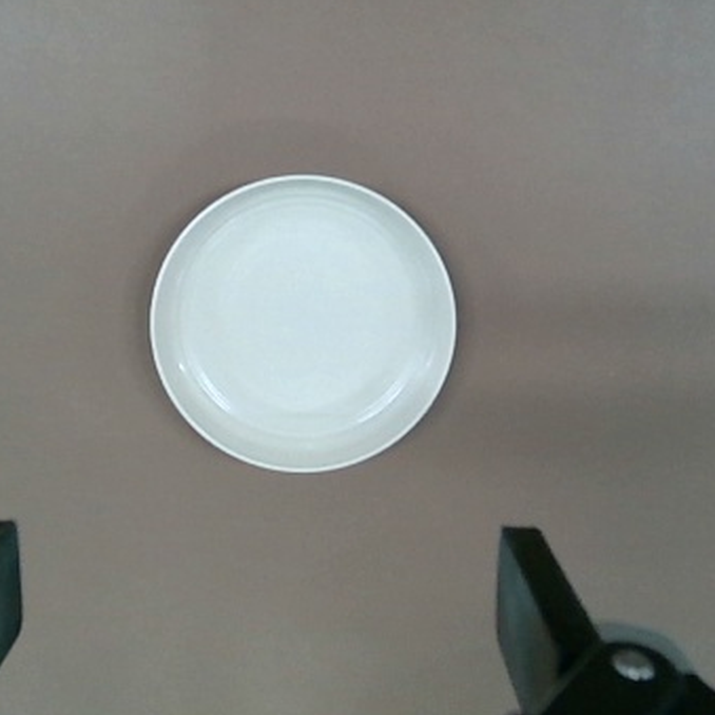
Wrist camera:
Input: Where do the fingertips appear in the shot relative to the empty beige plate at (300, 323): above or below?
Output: below
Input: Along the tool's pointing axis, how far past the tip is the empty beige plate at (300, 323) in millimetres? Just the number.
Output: 383
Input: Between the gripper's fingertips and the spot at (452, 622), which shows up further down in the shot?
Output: the spot at (452, 622)
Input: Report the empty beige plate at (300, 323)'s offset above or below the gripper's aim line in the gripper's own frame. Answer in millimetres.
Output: 36 down
